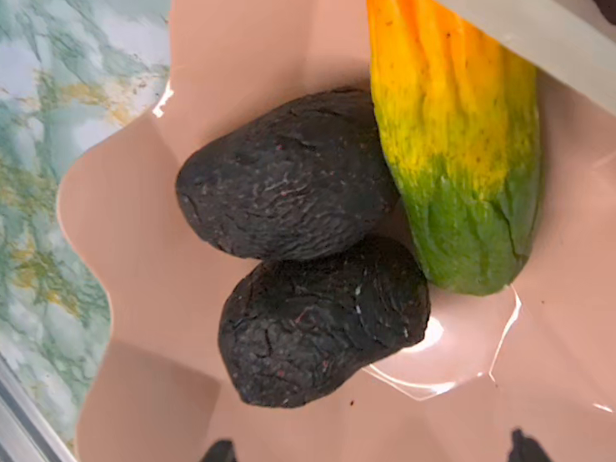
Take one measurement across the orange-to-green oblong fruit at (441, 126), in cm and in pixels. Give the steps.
Real span ≈ 4.5 cm
Endpoints: (379, 129), (539, 122)
Span in the image = √((539 - 379)² + (129 - 122)²) = 160 px
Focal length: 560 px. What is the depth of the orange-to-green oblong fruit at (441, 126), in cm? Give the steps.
Depth = focal length · real span / span in the image = 560 · 4.5 / 160 = 15.8 cm
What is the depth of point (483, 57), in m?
0.144
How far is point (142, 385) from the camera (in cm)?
23.0
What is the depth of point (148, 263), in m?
0.232
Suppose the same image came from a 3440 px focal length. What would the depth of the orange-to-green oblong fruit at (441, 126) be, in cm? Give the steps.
Depth = focal length · real span / span in the image = 3440 · 4.5 / 160 = 96.8 cm
